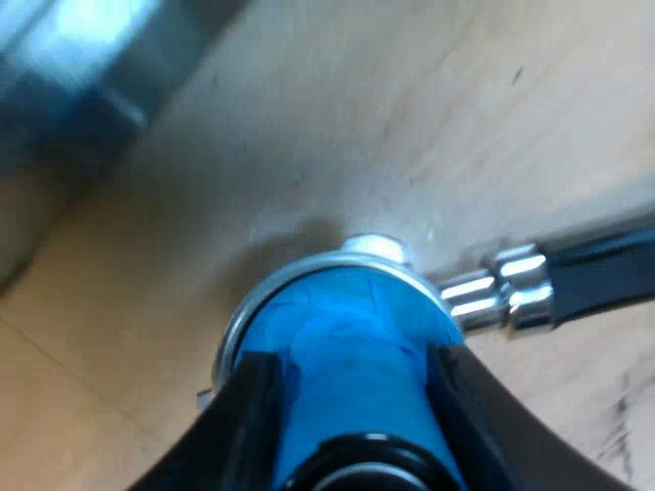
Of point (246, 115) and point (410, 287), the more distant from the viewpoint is point (246, 115).
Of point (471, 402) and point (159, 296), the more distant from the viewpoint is point (159, 296).
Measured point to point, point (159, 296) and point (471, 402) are 11 centimeters apart.
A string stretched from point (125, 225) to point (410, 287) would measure 9 centimeters.
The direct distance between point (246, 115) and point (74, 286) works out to 7 centimeters.
